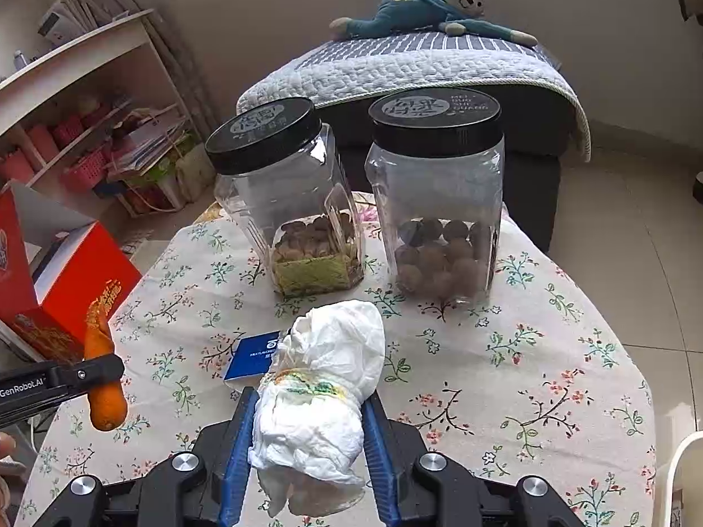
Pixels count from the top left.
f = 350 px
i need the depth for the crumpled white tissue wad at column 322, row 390 It's roughly 9.9 cm from the lens.
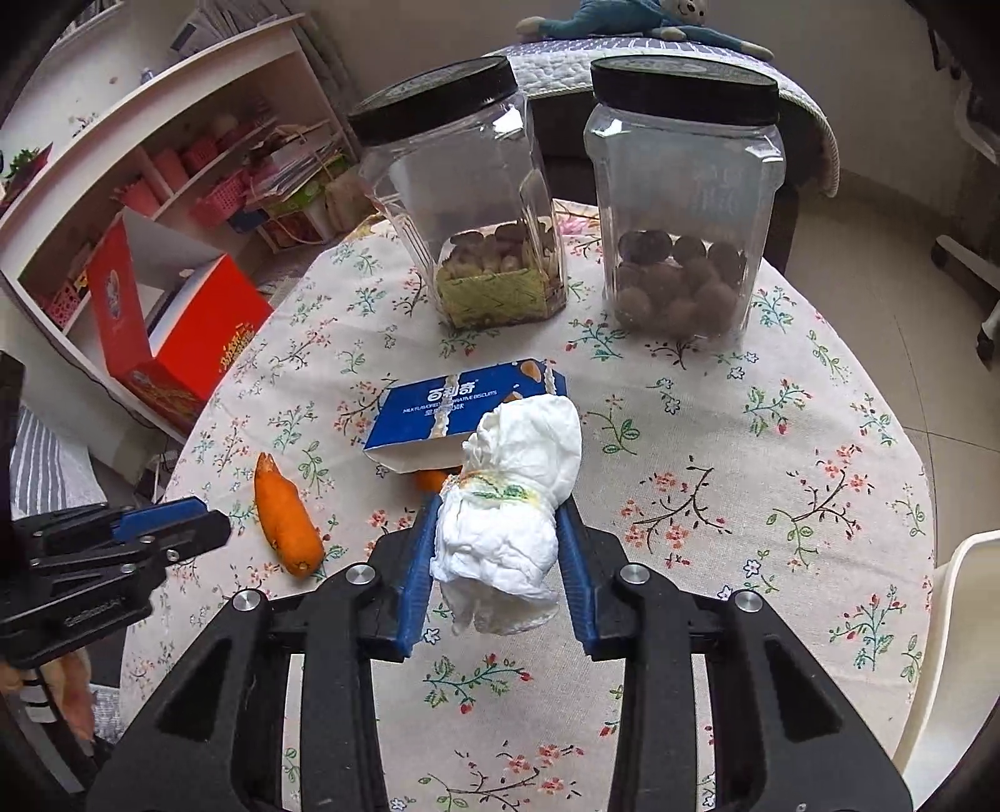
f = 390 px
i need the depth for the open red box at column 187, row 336 It's roughly 48.4 cm from the lens.
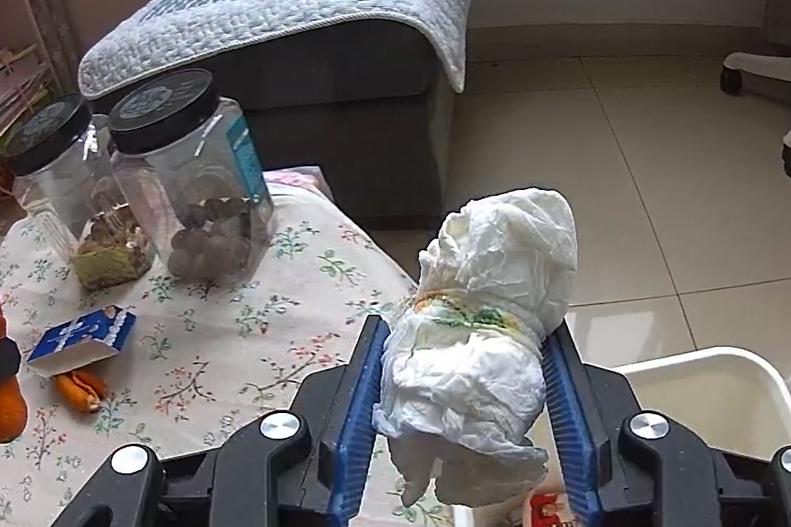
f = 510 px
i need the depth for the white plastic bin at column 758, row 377 It's roughly 29.2 cm from the lens.
